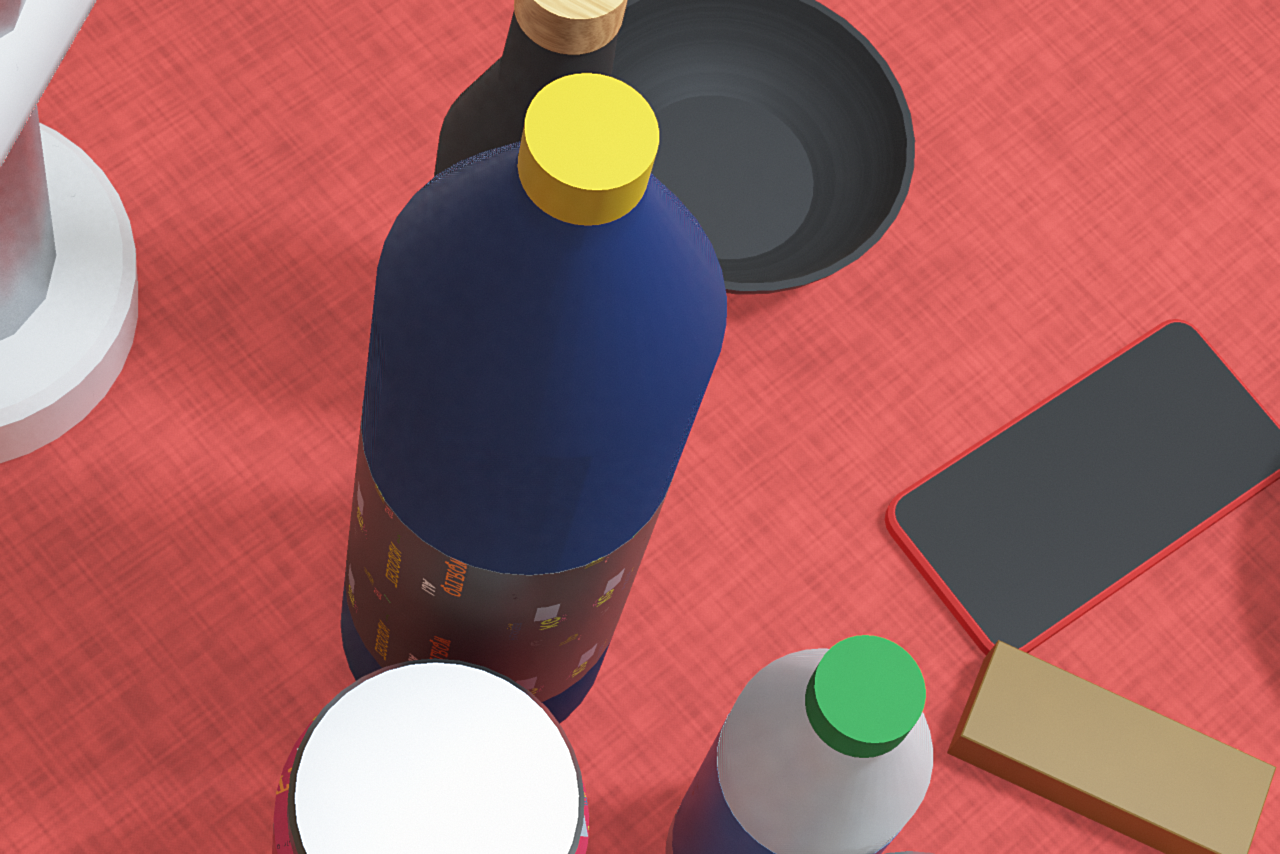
Prompt: The bowl @ (771, 131) vs the bottle @ (527, 397), which is nearer the lens?
Response: The bottle.

Prompt: For the spot at (399, 440) and the spot at (700, 721), which is farther from the camera?
Response: The spot at (700, 721).

Prompt: Based on this photo, what's the distance between the bottle @ (527, 397) and the block @ (1109, 757)?
Response: About 312 millimeters.

